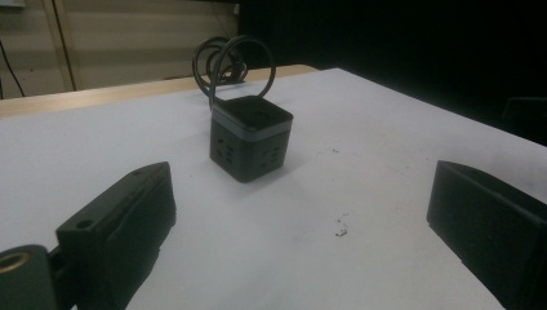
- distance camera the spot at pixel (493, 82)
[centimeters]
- Depth: 60.6 cm.
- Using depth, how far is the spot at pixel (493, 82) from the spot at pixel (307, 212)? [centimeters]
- roughly 61.6 cm
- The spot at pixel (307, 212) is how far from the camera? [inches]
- It's roughly 9.5 in from the lens.
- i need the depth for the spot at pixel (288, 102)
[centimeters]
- Estimated at 43.8 cm.
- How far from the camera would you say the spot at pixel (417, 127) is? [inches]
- The spot at pixel (417, 127) sits about 17.3 in away.
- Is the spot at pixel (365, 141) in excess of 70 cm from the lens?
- No.
